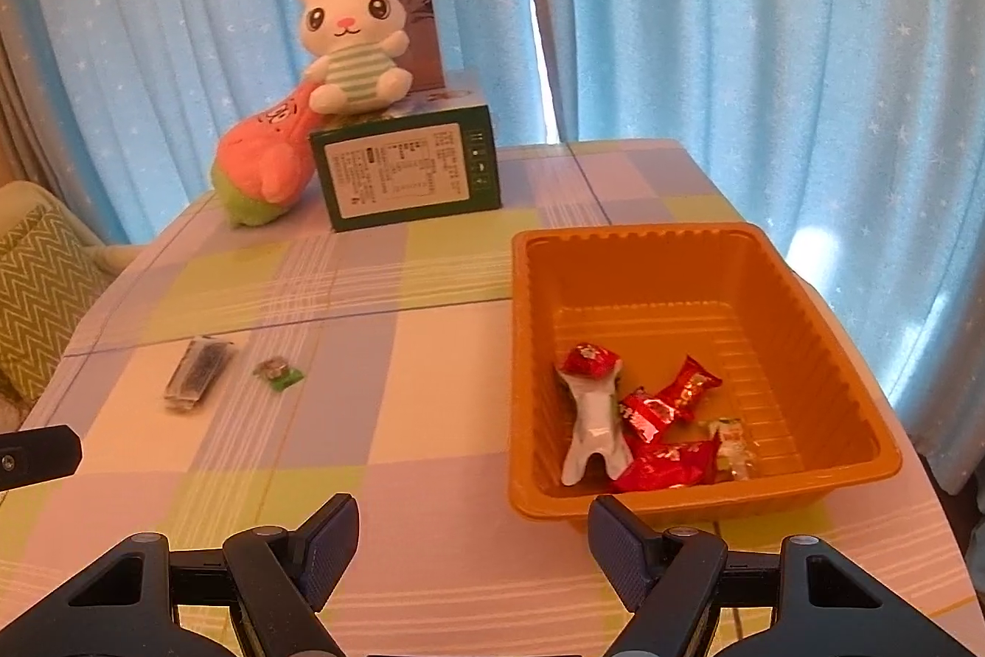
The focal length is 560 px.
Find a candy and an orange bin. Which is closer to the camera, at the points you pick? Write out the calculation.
Candy: pixel (591, 360), depth ≈ 38.5 cm
Orange bin: pixel (657, 294), depth ≈ 44.9 cm
Depths: 38.5 < 44.9
Closer: candy
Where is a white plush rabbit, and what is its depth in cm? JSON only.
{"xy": [354, 28], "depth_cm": 51.1}
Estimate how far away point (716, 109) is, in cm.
74.2
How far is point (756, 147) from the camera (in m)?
0.753
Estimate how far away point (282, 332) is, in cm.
49.6
